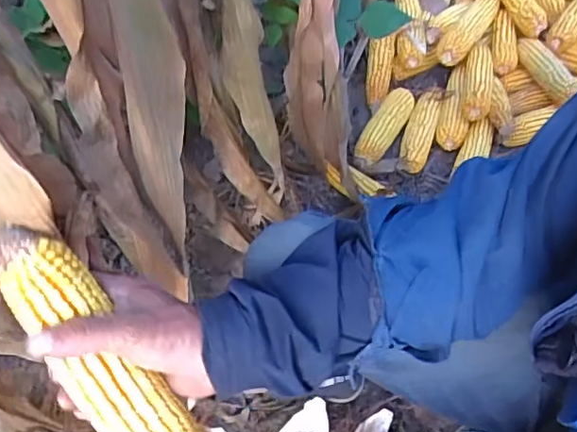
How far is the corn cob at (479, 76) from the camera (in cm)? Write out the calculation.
Edge pixels: (481, 40), (474, 121)
Physical size ≈ 15.8 cm
Size in the image = √((481 − 474)² + (121 − 40)²) = 81 px
Focal length ≈ 570 px
Depth = focal length × physical size ÷ size in the image = 570 × 15.8 ÷ 81 = 111.2 cm
